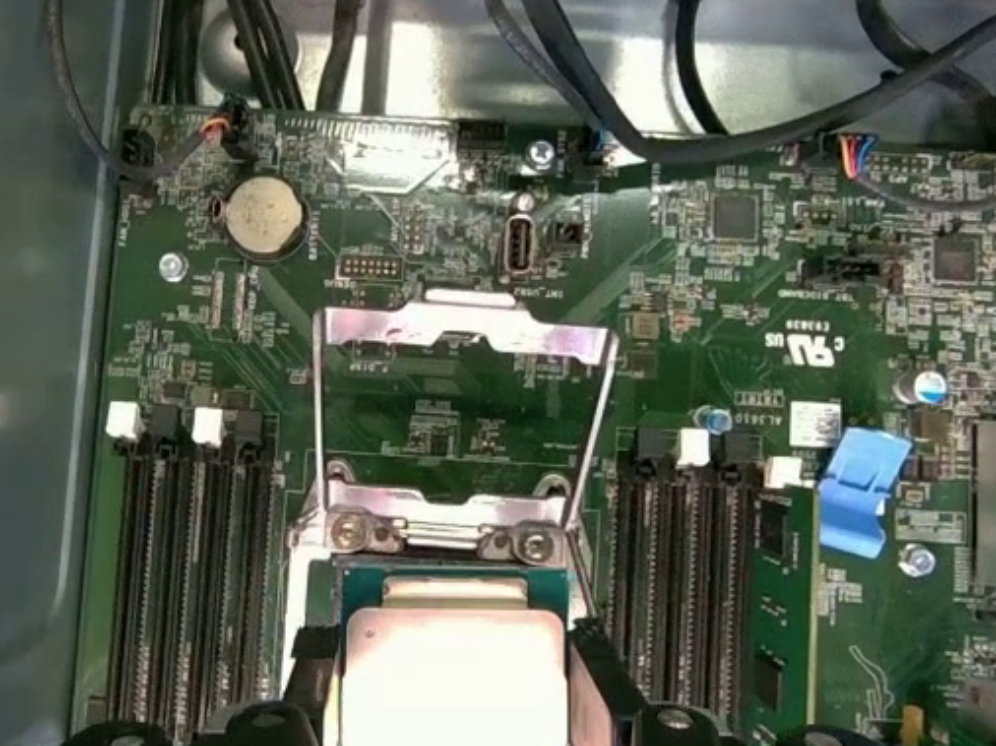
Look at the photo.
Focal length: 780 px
Do you know how wide the blue connector at (869, 459) is? Answer in a sentence.
The blue connector at (869, 459) is roughly 16 mm across.
Give me a length estimate for the blue connector at (869, 459). Answer in a sentence.
The longest side of the blue connector at (869, 459) is approximately 31 mm.
Estimate the camera's range to the motherboard. Answer in a sentence.
Relative to the camera, the motherboard sits at a depth of 201 mm.
